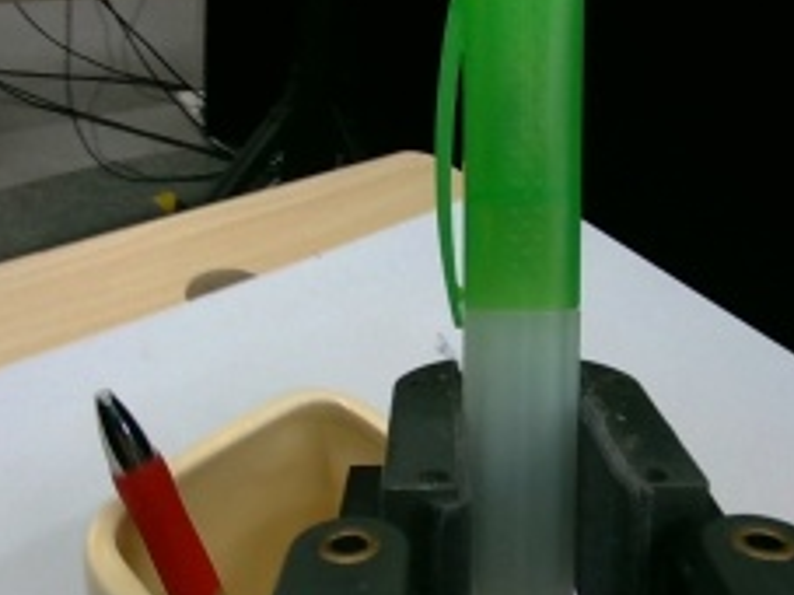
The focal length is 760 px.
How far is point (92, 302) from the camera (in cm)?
40.8
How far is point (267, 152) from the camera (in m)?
1.471
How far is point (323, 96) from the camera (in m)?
1.411
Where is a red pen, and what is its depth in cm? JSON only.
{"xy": [166, 526], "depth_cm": 16.4}
